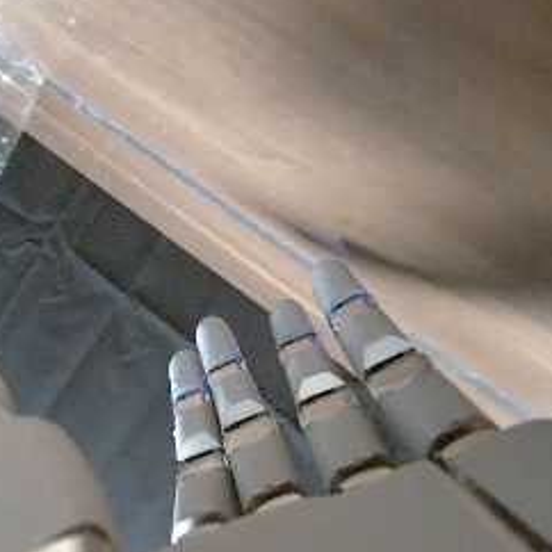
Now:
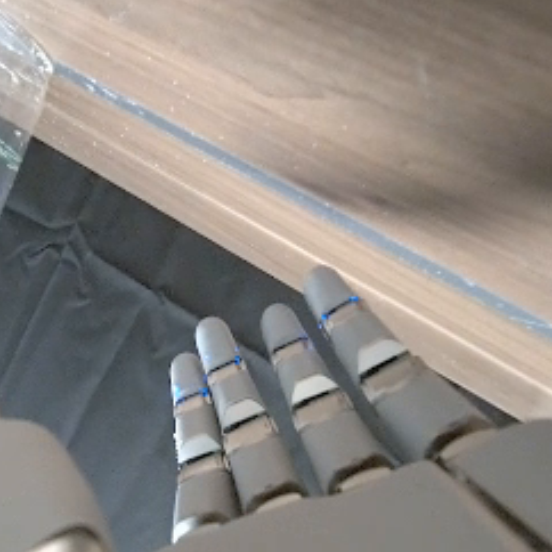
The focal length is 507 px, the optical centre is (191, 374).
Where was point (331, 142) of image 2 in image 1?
[284, 194]
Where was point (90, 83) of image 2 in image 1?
[77, 101]
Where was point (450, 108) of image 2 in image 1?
[371, 190]
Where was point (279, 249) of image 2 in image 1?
[247, 271]
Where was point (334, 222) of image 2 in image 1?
[291, 258]
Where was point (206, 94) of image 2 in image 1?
[179, 134]
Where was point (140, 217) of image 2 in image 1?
[121, 222]
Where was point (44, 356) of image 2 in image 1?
[15, 348]
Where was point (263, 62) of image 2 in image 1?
[225, 122]
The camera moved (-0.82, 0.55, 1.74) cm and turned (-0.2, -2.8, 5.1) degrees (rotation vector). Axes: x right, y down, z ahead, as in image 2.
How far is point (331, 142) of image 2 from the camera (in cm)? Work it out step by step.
Match in image 1: (284, 194)
Lens distortion: small, but non-square pixels can throw off triangulation
Depth by eye ≈ 16.2 cm
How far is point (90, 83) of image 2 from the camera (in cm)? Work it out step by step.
Match in image 1: (77, 101)
Lens distortion: small, but non-square pixels can throw off triangulation
Depth by eye ≈ 25.6 cm
